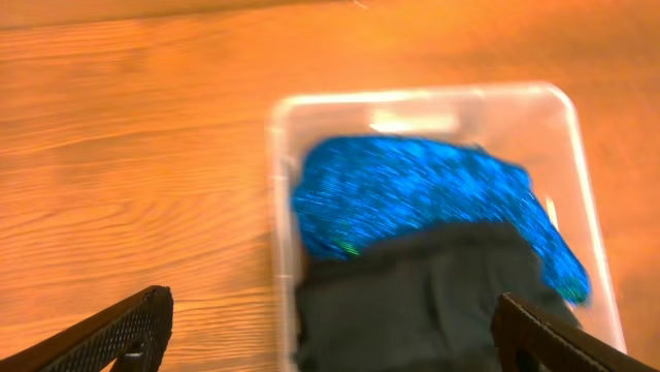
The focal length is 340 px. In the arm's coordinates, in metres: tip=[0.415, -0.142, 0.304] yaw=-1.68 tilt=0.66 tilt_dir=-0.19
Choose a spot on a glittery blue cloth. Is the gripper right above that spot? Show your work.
Glittery blue cloth: at (386, 186)
Going straight down, the gripper lands at: (316, 273)
Error right in the image ≈ 0.061 m
Error up in the image ≈ 0.073 m
Image right, in the arm's axes = (cos(yaw), sin(yaw)) = (cos(-1.68), sin(-1.68)) = (-0.109, -0.994)
Image up, in the arm's axes = (-sin(yaw), cos(yaw)) = (0.994, -0.109)
Move = error right × image right + error up × image up = 0.061 × (-0.109, -0.994) + 0.073 × (0.994, -0.109) = (0.066, -0.069) m
Target = tip + move = (0.415, -0.142) + (0.066, -0.069) = (0.481, -0.211) m
Distance to move = √(0.066² + (-0.069)²) = 0.095 m
Lined up (within 0.02 m)? 0.095 ≥ 0.02, so no
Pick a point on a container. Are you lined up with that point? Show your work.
Container: at (509, 118)
Going straight down, the gripper lands at: (316, 273)
Error right in the image ≈ 0.196 m
Error up in the image ≈ 0.150 m
Image right, in the arm's axes = (cos(yaw), sin(yaw)) = (cos(-1.68), sin(-1.68)) = (-0.109, -0.994)
Image up, in the arm's axes = (-sin(yaw), cos(yaw)) = (0.994, -0.109)
Move = error right × image right + error up × image up = 0.196 × (-0.109, -0.994) + 0.150 × (0.994, -0.109) = (0.128, -0.211) m
Target = tip + move = (0.415, -0.142) + (0.128, -0.211) = (0.543, -0.353) m
Distance to move = √(0.128² + (-0.211)²) = 0.247 m
Lined up (within 0.02 m)? 0.247 ≥ 0.02, so no
